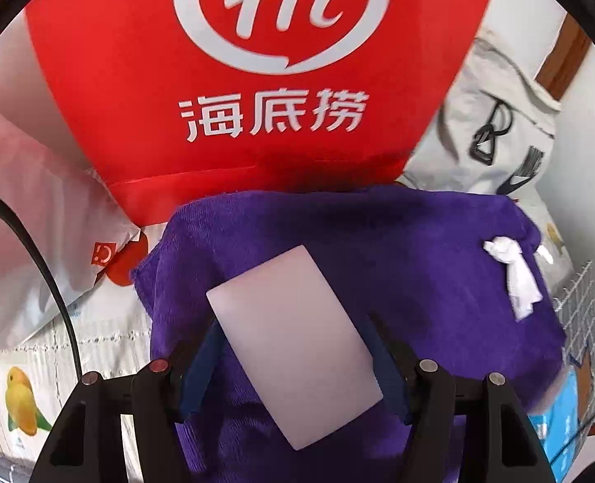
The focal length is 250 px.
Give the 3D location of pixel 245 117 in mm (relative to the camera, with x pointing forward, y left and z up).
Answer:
(114, 26, 62)

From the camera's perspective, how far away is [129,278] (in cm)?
15.1

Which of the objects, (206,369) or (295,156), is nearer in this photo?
(206,369)

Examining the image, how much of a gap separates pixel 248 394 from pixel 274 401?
53 millimetres

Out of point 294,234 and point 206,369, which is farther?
point 294,234

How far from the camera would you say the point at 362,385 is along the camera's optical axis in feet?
0.297

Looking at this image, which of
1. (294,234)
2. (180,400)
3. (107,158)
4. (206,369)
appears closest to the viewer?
(180,400)

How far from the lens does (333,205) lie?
0.167m

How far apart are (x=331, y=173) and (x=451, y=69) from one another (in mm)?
110

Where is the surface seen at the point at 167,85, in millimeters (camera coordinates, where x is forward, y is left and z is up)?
(85, 56, 69)

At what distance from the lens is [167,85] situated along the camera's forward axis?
8.5cm

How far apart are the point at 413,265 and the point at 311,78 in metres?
0.154

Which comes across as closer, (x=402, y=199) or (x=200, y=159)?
(x=200, y=159)

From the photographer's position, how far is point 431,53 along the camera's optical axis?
0.306 feet

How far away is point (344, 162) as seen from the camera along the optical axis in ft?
0.531

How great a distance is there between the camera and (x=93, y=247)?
0.468 feet

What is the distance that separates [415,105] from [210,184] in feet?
0.453

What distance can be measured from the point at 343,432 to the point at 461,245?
0.621 ft

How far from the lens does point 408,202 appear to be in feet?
0.597

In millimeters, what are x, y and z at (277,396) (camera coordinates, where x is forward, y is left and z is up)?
(85, 7, -60)

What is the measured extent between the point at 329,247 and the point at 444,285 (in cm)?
10.5

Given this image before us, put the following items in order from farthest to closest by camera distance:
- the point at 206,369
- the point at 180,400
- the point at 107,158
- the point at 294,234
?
the point at 294,234 → the point at 107,158 → the point at 206,369 → the point at 180,400

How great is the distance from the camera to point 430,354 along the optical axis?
0.508ft
